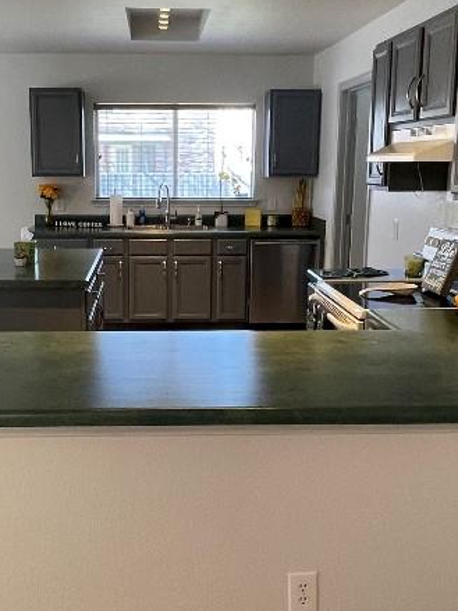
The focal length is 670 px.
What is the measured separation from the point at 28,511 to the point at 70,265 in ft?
7.71

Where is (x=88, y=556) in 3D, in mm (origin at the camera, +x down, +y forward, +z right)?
(627, 1670, -353)

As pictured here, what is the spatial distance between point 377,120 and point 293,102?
259cm

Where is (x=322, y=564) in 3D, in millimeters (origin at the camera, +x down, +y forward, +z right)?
(657, 1748, 233)

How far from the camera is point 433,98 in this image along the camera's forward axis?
115 inches

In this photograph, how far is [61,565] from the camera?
5.47 feet

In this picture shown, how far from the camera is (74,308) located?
343cm

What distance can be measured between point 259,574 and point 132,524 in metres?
0.35

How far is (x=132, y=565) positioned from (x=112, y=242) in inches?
172

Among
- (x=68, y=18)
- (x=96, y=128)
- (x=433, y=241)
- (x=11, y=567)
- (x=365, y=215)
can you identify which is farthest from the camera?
(x=96, y=128)

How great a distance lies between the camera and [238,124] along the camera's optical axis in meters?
6.49

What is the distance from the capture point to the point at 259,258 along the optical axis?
600cm

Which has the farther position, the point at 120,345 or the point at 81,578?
the point at 120,345

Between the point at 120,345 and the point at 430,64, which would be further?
the point at 430,64

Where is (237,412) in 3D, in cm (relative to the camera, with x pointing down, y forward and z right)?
(25, 159, 2)

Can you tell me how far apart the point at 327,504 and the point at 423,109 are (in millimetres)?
1980

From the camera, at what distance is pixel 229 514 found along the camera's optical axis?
1.70 meters

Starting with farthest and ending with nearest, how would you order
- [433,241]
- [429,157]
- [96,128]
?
1. [96,128]
2. [433,241]
3. [429,157]

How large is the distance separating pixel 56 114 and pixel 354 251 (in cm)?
288

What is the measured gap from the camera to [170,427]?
1625 millimetres

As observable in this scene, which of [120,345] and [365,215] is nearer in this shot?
[120,345]

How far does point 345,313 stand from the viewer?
3.04 m

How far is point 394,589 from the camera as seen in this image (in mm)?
1786
